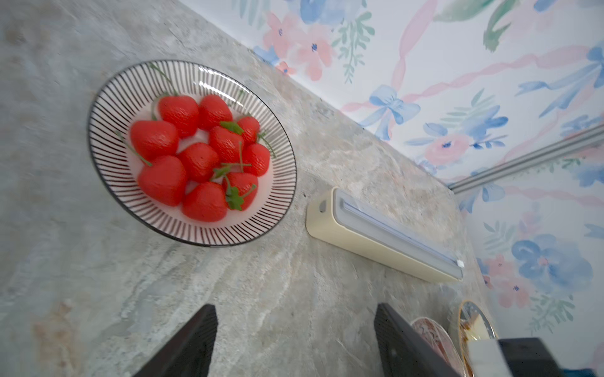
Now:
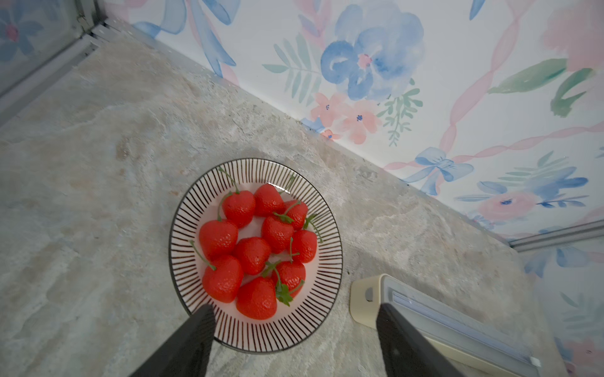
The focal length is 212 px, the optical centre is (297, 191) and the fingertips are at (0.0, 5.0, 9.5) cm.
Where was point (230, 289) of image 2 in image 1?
[171, 185]
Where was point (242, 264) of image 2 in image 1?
[185, 166]
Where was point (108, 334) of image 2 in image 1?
[16, 233]
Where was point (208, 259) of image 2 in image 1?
[142, 158]
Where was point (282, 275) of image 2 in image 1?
[231, 180]
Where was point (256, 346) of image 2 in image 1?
[205, 241]
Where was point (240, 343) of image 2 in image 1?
[185, 237]
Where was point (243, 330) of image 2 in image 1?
[191, 231]
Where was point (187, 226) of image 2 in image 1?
[112, 122]
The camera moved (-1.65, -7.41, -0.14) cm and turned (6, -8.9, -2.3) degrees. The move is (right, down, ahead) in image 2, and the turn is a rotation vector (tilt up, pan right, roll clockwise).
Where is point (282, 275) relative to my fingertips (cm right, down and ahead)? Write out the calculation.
In image 1: (231, 180)
Lens distortion: small, but non-square pixels can throw off triangulation
Depth ≈ 22.8 cm
Right of the camera ≈ -1.7 cm
Down from the camera ≈ 8.5 cm
From the fingertips = (right, down, depth) - fingertips = (-1.7, 8.5, 22.8) - (0.0, 5.0, 9.5) = (-1.7, 3.5, 13.3) cm
Between the fingers? no
